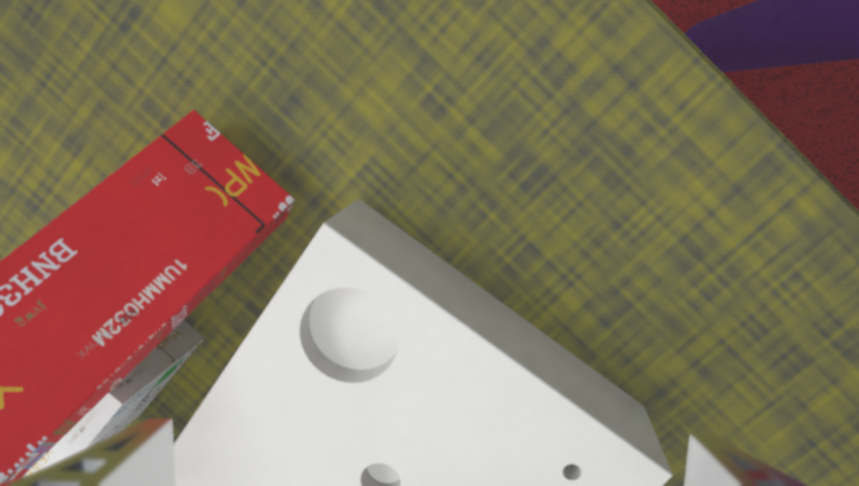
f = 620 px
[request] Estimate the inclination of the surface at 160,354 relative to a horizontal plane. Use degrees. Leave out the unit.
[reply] 90
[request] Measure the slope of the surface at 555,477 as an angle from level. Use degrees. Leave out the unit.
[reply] 0
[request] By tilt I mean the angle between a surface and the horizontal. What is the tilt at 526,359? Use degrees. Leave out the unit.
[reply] 90
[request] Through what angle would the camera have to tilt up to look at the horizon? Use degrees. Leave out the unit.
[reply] 75
